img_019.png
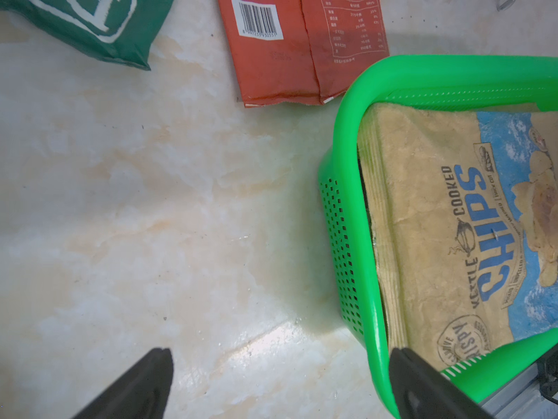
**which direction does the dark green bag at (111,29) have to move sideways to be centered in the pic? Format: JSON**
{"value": "right"}

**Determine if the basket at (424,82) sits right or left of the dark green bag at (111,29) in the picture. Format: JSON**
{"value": "right"}

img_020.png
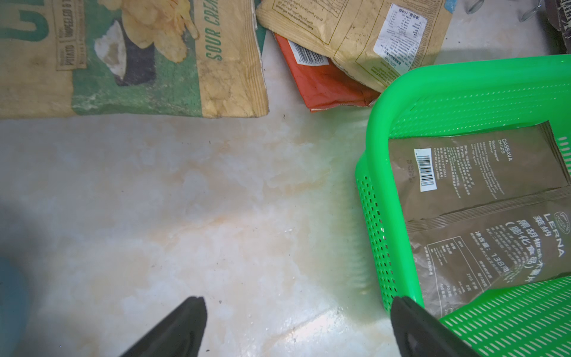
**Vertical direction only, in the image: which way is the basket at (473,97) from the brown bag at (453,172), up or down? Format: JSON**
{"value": "up"}

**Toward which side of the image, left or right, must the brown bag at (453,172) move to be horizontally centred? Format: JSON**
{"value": "left"}

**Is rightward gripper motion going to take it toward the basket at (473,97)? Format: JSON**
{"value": true}

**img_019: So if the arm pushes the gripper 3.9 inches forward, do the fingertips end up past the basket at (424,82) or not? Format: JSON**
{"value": false}

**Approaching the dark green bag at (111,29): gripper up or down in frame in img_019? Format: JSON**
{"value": "up"}

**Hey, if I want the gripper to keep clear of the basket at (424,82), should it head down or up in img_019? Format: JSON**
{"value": "down"}

